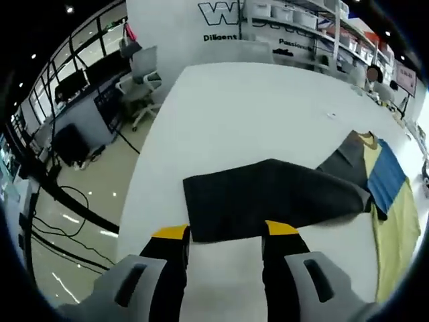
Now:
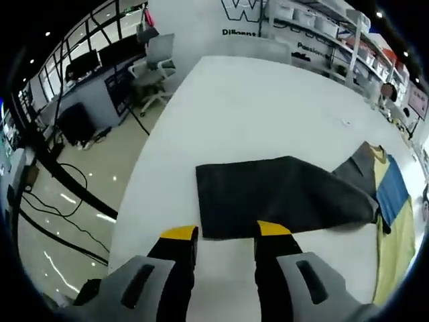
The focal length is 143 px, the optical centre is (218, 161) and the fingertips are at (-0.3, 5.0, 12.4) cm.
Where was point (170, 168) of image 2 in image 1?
[163, 182]
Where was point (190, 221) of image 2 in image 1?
[181, 223]
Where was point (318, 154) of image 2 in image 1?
[304, 151]
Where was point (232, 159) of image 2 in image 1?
[216, 169]
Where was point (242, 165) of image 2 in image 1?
[226, 173]
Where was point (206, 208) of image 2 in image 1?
[194, 216]
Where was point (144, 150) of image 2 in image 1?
[137, 167]
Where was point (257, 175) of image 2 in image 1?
[241, 181]
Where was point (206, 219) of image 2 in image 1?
[195, 226]
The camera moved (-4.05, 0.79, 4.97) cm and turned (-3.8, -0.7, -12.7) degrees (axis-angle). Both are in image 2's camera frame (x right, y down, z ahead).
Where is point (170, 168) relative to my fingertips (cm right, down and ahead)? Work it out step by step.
In image 1: (163, 182)
Lens distortion: too large to triangulate
Estimated depth: about 17.7 cm
Right of the camera: about -6.1 cm
Down from the camera: about 0.9 cm
From the fingertips = (right, down, depth) - fingertips = (-6.1, 0.9, 17.7) - (-0.3, 5.0, 12.4) = (-5.8, -4.1, 5.3) cm
Between the fingers? no
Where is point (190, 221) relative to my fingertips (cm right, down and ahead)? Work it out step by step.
In image 1: (181, 223)
Lens distortion: too large to triangulate
Estimated depth: about 13.5 cm
Right of the camera: about -2.8 cm
Down from the camera: about 6.2 cm
From the fingertips = (right, down, depth) - fingertips = (-2.8, 6.2, 13.5) - (-0.3, 5.0, 12.4) = (-2.5, 1.2, 1.1) cm
Between the fingers? maybe
